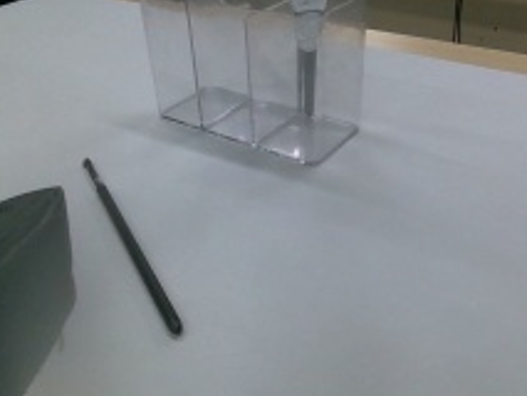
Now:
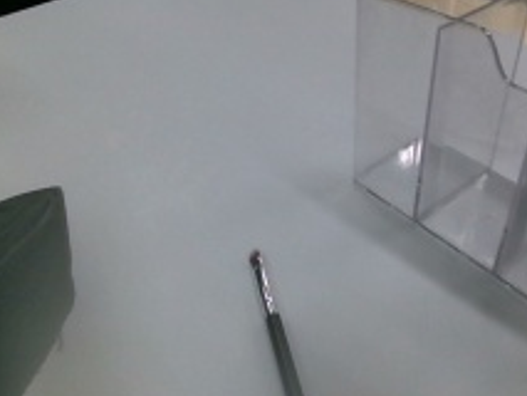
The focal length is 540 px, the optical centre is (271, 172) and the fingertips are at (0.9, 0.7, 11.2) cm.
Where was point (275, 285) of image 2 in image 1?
[103, 174]
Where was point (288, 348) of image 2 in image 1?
[115, 202]
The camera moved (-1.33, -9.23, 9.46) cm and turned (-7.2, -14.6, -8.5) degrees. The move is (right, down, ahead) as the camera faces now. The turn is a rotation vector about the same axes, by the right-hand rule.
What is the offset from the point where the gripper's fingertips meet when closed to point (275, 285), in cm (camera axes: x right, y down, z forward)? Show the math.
Match in image 1: (103, 174)
Lens distortion: small
Without the rotation = (103, 174) rotated by (7.2, 14.6, 8.5) degrees = (251, 93)
Disparity in y = 93 - 285 = -192 px
Pixels from centre = 93 - 172 = -79 px
Depth = (focal length * move down - pixels from centre * move ahead) / disparity = (540 * (-9.23) - (-79) * 9.46) / (-192) = (-4984.2 - (-747.34)) / (-192) = -4236.86 / (-192) = 22.1 cm
Right of the camera = (x - centre x) * depth / focal length = (275 - 271) * 22.1 / 540 = 0.2 cm
Down from the camera = (y - centre y) * depth / focal length = (285 - 172) * 22.1 / 540 = 4.6 cm
From the fingertips = (right, down, depth) - fingertips = (0.2, 4.6, 22.1) - (0.9, 0.7, 11.2) = (-0.7, 3.9, 10.9) cm
Between the fingers? no
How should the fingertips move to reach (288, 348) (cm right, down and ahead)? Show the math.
Match in image 1: (115, 202)
Lens distortion: small
Without the rotation = (115, 202) rotated by (7.2, 14.6, 8.5) degrees = (259, 122)
Disparity in y = 122 - 348 = -226 px
Pixels from centre = 122 - 172 = -50 px
Depth = (focal length * move down - pixels from centre * move ahead) / disparity = (540 * (-9.23) - (-50) * 9.46) / (-226) = (-4984.2 - (-473)) / (-226) = -4511.2 / (-226) = 20.0 cm
Right of the camera = (x - centre x) * depth / focal length = (288 - 271) * 20.0 / 540 = 0.6 cm
Down from the camera = (y - centre y) * depth / focal length = (348 - 172) * 20.0 / 540 = 6.5 cm
From the fingertips = (right, down, depth) - fingertips = (0.6, 6.5, 20.0) - (0.9, 0.7, 11.2) = (-0.3, 5.8, 8.8) cm
Between the fingers? no
